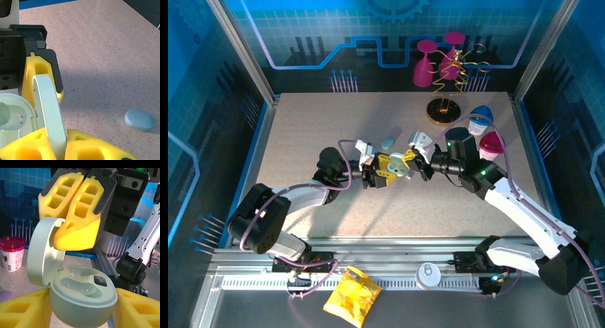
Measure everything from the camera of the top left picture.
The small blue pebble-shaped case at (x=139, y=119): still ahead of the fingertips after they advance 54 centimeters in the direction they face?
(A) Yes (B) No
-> (B) No
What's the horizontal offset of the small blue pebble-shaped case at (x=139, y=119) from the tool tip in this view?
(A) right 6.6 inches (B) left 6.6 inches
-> (A) right 6.6 inches
